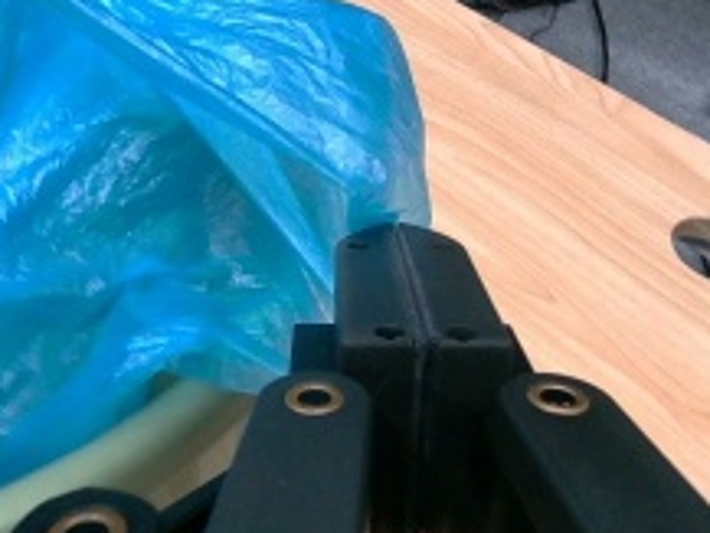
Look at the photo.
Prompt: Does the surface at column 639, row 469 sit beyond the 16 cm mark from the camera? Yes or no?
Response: No

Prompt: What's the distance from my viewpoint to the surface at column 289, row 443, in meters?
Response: 0.066 m or so.

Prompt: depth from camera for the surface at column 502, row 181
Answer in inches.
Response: Looks like 17.2 in.

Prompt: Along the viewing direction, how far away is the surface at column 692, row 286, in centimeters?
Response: Estimated at 39.5 cm.

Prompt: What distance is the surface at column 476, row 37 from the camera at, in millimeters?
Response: About 533 mm.

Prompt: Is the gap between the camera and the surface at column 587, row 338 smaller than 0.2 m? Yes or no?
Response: No

